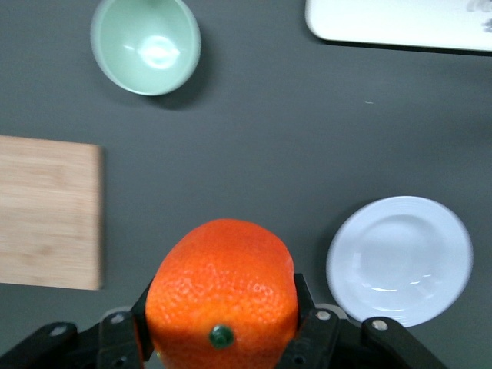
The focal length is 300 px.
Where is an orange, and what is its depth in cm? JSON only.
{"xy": [221, 307], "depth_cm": 11.0}
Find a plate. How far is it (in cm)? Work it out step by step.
Pixel: (400, 257)
Endpoints: (328, 253), (471, 267)
Size in the image = sqrt((471 - 328)**2 + (267 - 253)**2) = 144 px
Physical size ~ 22.8 cm
Distance = focal length * physical size / size in the image = 300 * 22.8 / 144 = 47.5 cm
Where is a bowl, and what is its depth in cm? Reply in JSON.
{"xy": [146, 41], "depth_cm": 42.6}
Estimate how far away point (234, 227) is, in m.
0.146
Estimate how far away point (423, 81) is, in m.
0.446
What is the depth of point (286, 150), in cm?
46.3
